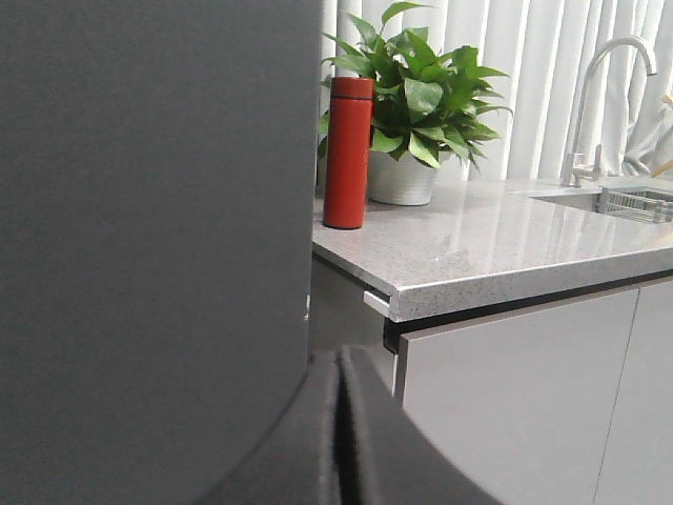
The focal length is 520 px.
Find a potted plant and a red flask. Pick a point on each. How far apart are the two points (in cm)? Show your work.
Potted plant: at (415, 100), depth ≈ 96.9 cm
Red flask: at (347, 153), depth ≈ 85.8 cm
Gap across the image ≈ 17.5 cm
Depth gap = 96.9 - 85.8 = 11.1 cm
Distance = √(gap across the image² + depth gap²) = √(17.5² + 11.1²) = 20.7 cm
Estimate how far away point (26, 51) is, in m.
0.32
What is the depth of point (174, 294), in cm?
39.9
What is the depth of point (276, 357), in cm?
46.1
